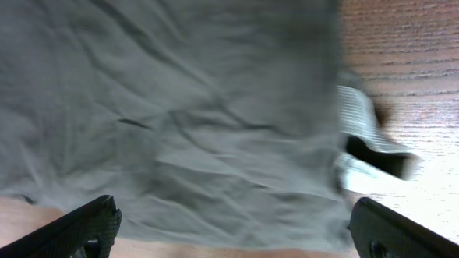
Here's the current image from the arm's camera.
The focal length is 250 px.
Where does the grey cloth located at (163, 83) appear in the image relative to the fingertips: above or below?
In the image, the grey cloth located at (163, 83) is above the fingertips.
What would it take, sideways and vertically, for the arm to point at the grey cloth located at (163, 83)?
Move the gripper 5.6 centimeters to the left and 1.3 centimeters up.
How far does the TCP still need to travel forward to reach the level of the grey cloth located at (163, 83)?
Roughly 11.6 centimeters.
